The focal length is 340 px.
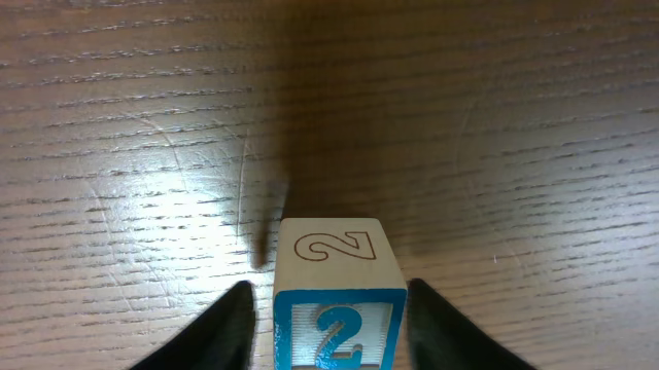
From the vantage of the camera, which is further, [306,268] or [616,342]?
[616,342]

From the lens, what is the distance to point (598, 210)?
106mm

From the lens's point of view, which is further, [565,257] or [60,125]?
[565,257]

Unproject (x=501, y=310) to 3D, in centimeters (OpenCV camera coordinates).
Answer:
(6.4, 4.7, 12.1)

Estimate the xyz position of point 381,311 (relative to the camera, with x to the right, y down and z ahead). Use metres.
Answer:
(0.012, 0.029, 0.075)

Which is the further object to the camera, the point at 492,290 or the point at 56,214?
the point at 492,290

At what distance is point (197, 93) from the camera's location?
8.2cm

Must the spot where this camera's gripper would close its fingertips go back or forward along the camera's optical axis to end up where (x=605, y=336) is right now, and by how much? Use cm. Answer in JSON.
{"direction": "forward", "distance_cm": 3.7}

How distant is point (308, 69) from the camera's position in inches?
3.22

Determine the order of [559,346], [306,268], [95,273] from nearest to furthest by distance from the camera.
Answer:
[306,268], [95,273], [559,346]

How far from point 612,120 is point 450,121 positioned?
0.154 feet

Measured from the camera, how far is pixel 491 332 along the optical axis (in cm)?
12.6

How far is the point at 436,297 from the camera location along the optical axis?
0.082m

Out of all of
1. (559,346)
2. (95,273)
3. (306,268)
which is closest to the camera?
(306,268)

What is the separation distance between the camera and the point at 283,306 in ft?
0.239

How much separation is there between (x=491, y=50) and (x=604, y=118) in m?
0.041

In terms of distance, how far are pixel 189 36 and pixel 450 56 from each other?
63mm

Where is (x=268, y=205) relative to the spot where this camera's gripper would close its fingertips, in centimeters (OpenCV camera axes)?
(-1.7, -2.9, 0.1)

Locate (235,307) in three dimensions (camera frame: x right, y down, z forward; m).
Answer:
(-0.022, 0.030, 0.079)

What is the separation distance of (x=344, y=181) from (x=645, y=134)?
8.8cm

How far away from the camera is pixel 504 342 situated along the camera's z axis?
0.129 metres

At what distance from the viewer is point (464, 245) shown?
0.353 feet

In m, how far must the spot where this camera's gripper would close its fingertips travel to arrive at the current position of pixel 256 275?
0.025

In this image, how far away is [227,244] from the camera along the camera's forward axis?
10.1 centimetres

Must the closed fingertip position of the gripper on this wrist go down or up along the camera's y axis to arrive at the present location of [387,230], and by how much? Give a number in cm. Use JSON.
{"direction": "up", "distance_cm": 2.0}

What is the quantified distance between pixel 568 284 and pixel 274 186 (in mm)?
110
